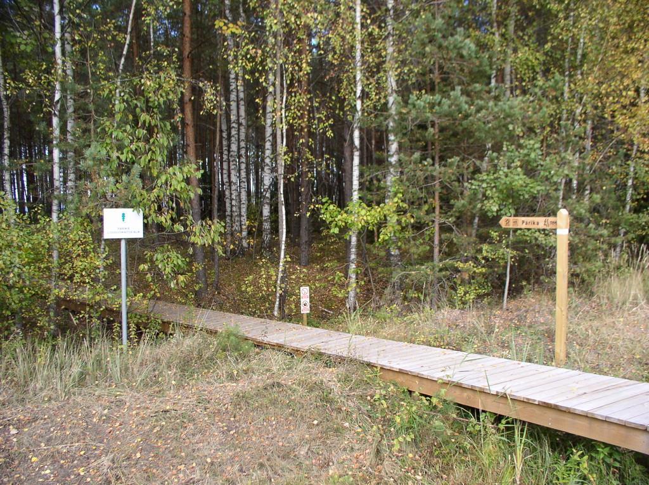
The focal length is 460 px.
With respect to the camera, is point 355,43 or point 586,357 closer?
point 586,357

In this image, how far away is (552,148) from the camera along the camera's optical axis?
9.91 metres

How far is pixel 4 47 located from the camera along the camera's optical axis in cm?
1137

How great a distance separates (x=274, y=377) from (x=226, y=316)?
351cm

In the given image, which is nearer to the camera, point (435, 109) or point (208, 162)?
point (435, 109)

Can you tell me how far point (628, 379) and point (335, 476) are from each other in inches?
121

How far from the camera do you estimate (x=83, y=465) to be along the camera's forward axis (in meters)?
3.70

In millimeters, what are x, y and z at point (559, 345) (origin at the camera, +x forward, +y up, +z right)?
(5023, -1127, 2569)

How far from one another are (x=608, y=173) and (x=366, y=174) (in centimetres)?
533

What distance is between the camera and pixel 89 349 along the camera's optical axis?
577 cm

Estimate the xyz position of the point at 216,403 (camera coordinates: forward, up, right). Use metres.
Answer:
(4.57, -1.60, -1.08)

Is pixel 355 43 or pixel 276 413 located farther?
pixel 355 43

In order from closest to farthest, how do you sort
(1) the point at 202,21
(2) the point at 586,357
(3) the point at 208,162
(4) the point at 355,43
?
(2) the point at 586,357, (4) the point at 355,43, (1) the point at 202,21, (3) the point at 208,162

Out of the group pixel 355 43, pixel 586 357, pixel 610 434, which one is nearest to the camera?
pixel 610 434

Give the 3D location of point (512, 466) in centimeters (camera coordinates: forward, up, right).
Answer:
(378, -185, 155)

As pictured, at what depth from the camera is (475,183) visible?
331 inches

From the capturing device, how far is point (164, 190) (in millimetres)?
6793

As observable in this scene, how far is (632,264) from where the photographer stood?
9.33m

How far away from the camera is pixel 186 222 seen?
7.55 meters

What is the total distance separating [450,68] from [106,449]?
8.63m

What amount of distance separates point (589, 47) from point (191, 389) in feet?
35.2

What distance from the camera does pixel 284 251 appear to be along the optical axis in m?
9.84

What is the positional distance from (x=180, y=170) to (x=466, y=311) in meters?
5.06
